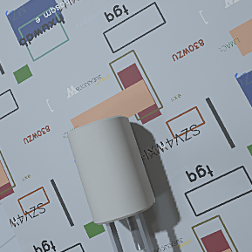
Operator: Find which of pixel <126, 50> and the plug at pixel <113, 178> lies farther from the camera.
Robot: Pixel <126, 50>.
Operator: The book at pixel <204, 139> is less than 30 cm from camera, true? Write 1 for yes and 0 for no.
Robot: 1
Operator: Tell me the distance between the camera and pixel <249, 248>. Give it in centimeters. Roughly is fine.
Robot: Approx. 16 cm.
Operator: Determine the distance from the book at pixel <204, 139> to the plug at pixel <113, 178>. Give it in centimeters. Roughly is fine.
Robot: Approx. 5 cm.
